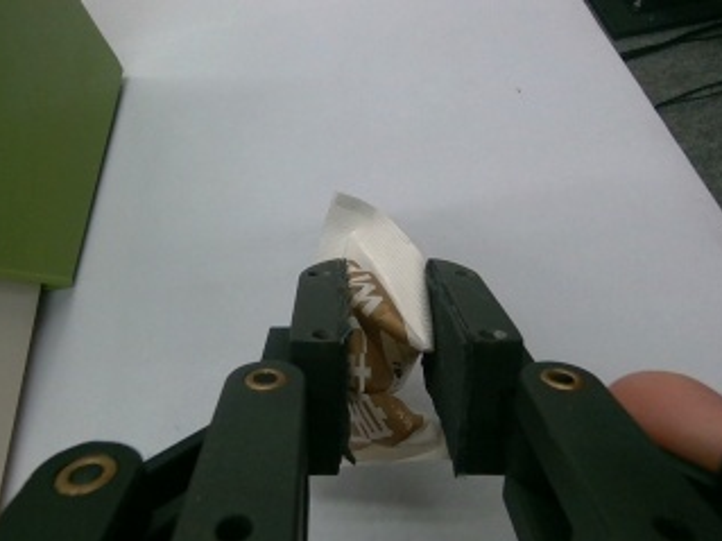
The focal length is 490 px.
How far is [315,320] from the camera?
0.08 metres

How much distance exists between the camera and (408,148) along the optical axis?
0.588 ft

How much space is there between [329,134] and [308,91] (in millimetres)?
29

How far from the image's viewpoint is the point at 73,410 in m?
0.14

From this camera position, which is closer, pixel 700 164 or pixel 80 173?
pixel 80 173

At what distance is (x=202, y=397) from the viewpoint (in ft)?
0.46

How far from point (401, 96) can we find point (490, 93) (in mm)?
33

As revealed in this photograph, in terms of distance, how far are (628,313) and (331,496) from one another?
0.09 m

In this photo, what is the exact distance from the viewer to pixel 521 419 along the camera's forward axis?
7.1cm

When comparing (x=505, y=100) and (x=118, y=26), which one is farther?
(x=118, y=26)

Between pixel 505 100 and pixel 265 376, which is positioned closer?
pixel 265 376

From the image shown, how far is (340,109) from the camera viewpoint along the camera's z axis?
19.5cm

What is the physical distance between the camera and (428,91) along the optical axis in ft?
0.63

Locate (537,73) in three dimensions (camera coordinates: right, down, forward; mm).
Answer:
(67, -75, 189)

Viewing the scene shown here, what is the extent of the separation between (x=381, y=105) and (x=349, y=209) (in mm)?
84

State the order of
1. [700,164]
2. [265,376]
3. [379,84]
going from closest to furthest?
[265,376] → [379,84] → [700,164]

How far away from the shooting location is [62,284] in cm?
16.2

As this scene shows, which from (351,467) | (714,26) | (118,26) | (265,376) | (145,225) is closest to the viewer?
(265,376)

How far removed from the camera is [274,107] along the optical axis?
203 mm

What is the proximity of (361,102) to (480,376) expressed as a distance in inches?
5.78

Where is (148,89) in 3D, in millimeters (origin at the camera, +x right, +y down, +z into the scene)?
(-99, -84, 224)

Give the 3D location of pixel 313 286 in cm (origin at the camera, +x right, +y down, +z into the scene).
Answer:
(-0.9, 0.3, 9.3)

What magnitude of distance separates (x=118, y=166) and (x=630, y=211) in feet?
0.62
